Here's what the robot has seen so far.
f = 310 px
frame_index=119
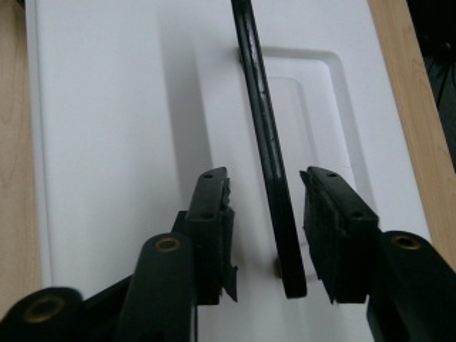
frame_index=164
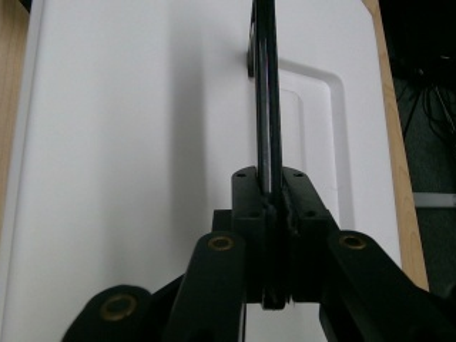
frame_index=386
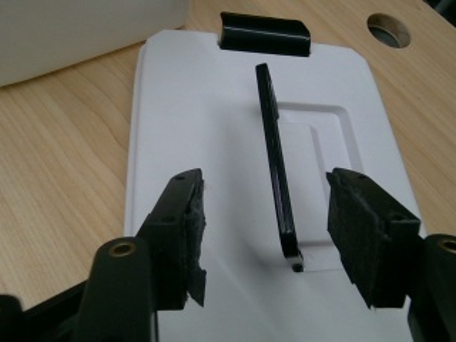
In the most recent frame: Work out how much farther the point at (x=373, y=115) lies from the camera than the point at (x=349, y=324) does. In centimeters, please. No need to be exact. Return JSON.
{"result_cm": 7}
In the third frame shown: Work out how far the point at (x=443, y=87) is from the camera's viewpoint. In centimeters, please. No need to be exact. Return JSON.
{"result_cm": 29}
